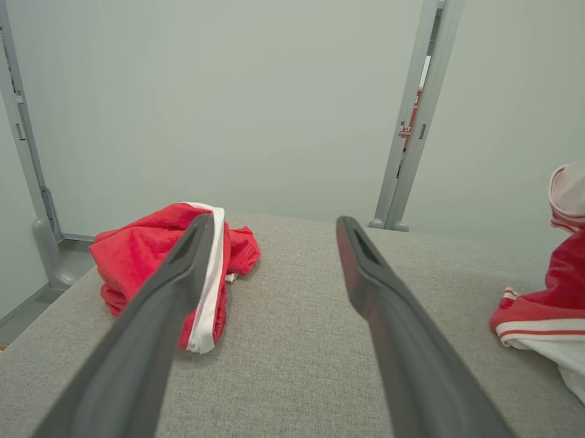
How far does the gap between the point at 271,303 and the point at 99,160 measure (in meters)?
0.741

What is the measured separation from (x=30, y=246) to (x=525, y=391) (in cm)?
84.9

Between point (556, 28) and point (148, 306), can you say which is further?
point (556, 28)

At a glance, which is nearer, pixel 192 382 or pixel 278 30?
pixel 192 382

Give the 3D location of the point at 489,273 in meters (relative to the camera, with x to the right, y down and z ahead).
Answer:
(0.251, 0.070, 0.403)

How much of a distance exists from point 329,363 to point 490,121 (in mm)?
696

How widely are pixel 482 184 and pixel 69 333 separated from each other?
864 mm

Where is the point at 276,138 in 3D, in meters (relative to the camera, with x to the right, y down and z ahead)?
(-0.039, -0.203, 0.738)

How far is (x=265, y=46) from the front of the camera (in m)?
0.647

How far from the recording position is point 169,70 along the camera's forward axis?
0.673 m

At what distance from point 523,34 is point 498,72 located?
0.266 ft

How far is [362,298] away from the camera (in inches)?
3.31

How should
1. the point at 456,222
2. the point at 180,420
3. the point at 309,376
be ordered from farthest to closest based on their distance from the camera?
1. the point at 456,222
2. the point at 309,376
3. the point at 180,420

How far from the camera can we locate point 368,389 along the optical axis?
0.242 m

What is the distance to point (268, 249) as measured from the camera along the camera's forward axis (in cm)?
39.9

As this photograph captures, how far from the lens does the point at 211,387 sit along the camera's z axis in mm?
230

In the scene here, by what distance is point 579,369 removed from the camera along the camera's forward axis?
0.242m

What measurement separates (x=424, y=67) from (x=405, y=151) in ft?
0.615

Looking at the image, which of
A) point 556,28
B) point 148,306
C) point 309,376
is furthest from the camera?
point 556,28

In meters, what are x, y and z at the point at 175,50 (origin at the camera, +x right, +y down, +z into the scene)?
(-0.271, -0.393, 0.653)

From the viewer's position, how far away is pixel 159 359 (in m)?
0.063

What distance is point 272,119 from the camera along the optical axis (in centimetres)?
71.8
